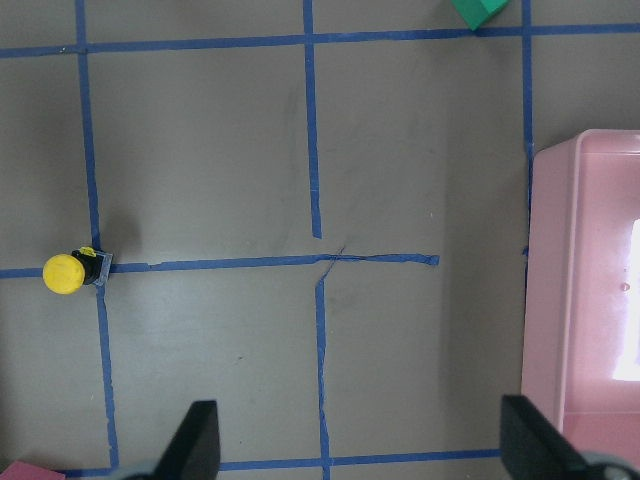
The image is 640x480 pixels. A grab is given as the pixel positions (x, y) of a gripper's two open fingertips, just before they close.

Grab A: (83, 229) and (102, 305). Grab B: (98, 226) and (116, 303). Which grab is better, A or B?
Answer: A

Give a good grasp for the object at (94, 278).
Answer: [[69, 242], [87, 298]]

